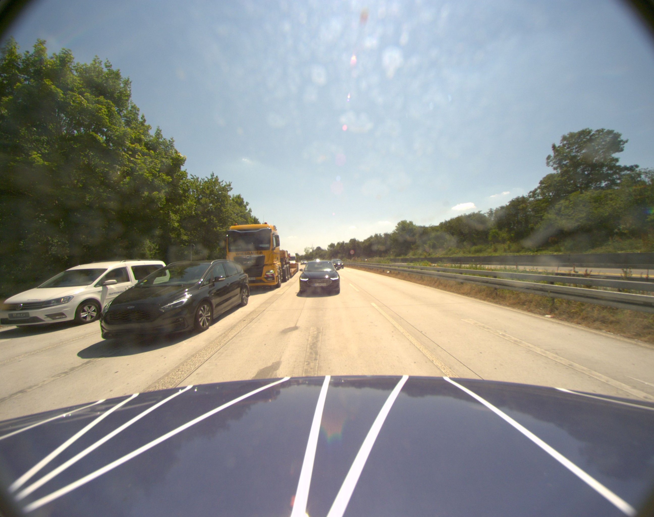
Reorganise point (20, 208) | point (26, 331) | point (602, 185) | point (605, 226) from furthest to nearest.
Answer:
point (602, 185) → point (605, 226) → point (20, 208) → point (26, 331)

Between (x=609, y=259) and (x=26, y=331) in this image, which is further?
(x=609, y=259)

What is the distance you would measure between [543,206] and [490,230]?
24.1 ft

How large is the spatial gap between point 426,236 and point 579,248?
30.1 metres

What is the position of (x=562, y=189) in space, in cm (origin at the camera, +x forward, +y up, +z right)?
(2818, 874, 2870)

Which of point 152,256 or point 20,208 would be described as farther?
point 152,256

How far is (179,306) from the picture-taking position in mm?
4728

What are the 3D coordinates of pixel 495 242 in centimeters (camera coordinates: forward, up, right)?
(3017, 247, 2193)

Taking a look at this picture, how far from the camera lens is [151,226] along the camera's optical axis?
1307cm

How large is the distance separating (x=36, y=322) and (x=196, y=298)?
4.36 metres

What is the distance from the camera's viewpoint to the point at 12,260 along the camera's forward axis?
33.9 ft

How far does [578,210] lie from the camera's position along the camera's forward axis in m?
21.0

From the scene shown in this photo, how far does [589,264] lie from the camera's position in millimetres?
18205

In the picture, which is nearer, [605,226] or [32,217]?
[32,217]

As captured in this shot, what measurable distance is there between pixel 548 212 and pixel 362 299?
28315 mm

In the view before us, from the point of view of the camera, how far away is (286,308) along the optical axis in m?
8.03

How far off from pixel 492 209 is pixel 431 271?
2852 cm

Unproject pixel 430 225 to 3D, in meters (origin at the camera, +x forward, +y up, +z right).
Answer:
(49.16, 7.72, 21.97)

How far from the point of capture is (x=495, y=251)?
2883cm

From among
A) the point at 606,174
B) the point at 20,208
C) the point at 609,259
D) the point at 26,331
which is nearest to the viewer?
the point at 26,331

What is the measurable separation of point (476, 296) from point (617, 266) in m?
17.5

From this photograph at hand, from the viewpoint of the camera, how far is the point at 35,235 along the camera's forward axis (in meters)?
11.0

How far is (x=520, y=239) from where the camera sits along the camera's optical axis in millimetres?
26684
